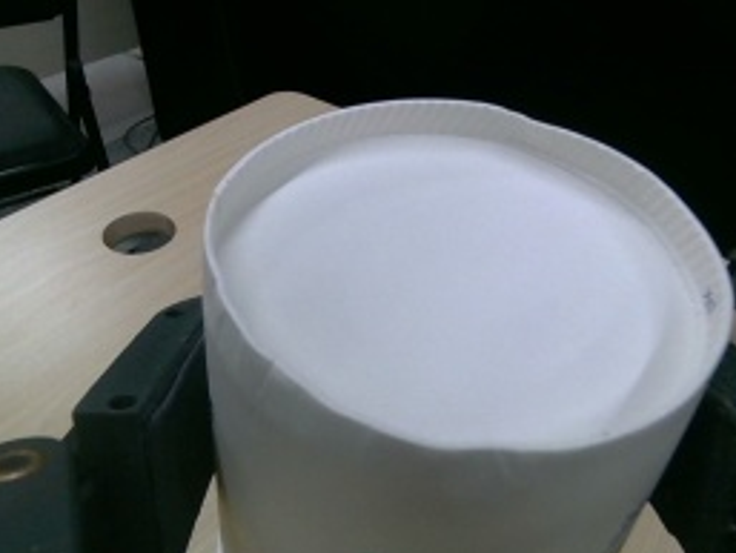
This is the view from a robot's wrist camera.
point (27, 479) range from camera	2.5in
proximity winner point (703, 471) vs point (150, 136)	point (703, 471)
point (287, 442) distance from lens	2.5in
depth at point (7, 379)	12.8in
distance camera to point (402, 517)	2.4in
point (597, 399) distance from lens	2.5in
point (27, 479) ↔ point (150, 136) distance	72.6in
